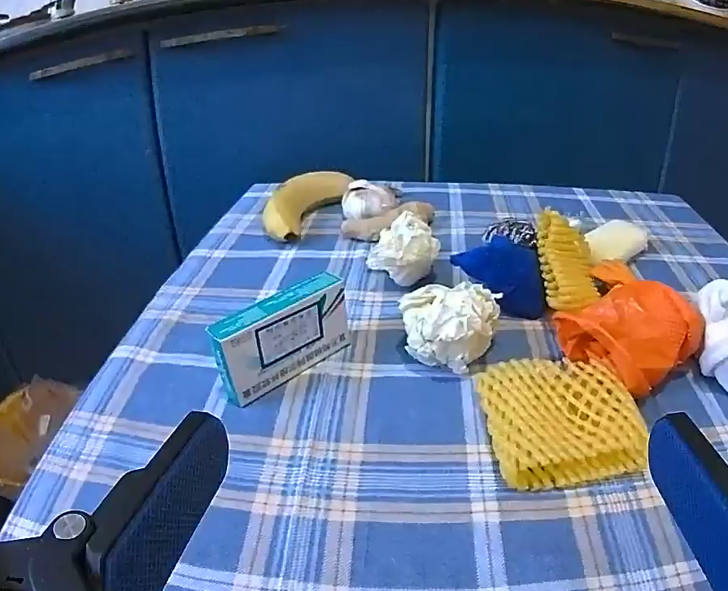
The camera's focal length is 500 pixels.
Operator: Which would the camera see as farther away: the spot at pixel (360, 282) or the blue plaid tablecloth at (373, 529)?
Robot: spot at pixel (360, 282)
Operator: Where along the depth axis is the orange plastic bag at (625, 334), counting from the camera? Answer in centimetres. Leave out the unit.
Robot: 26.3
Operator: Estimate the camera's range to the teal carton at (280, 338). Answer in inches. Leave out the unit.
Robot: 11.5
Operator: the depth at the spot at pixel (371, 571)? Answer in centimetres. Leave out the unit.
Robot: 19.7
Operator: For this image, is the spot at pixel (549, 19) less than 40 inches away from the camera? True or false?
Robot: true
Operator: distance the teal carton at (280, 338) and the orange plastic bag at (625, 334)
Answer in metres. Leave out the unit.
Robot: 0.203
